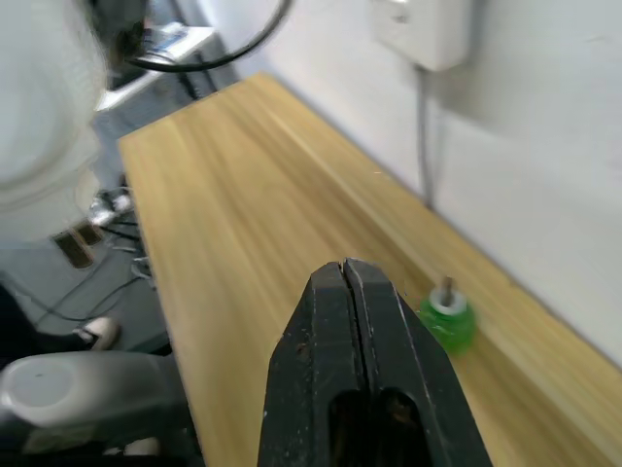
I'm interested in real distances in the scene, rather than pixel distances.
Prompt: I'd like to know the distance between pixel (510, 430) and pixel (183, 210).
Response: ~397 mm

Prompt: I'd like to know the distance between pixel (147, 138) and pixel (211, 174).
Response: ~177 mm

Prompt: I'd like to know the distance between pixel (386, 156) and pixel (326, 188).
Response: ~86 mm

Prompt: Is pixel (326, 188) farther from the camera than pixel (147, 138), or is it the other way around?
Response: pixel (147, 138)

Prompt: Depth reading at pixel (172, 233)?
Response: ~446 mm

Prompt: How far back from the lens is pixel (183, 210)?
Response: ~467 mm

